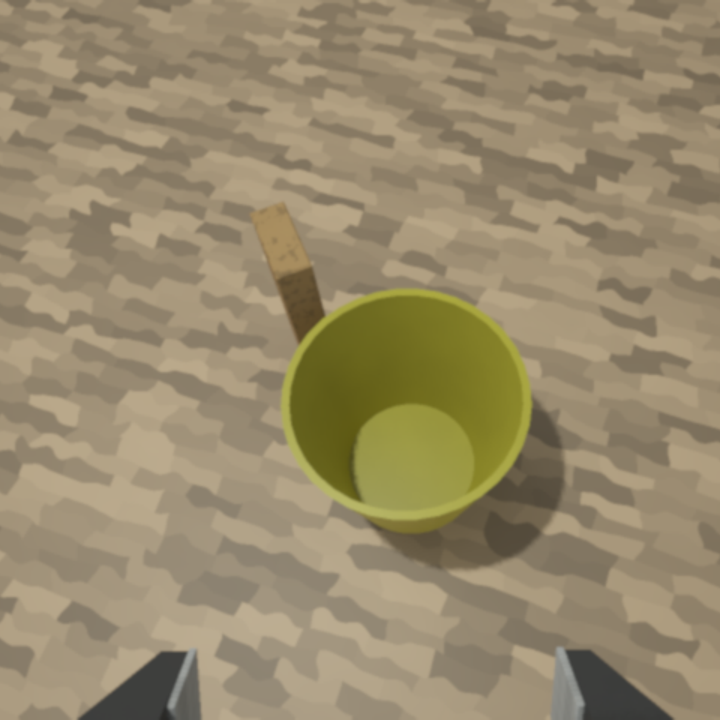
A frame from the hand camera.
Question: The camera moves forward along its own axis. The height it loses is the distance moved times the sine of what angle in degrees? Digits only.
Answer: 63

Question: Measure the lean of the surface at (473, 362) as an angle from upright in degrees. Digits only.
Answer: 10

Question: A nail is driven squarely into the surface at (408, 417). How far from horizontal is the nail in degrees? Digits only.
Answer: 90

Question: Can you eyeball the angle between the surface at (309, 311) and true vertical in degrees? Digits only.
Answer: 0

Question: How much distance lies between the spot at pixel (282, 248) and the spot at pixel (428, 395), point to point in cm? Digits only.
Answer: 10.5

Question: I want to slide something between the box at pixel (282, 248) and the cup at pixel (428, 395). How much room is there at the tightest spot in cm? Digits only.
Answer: 1.1

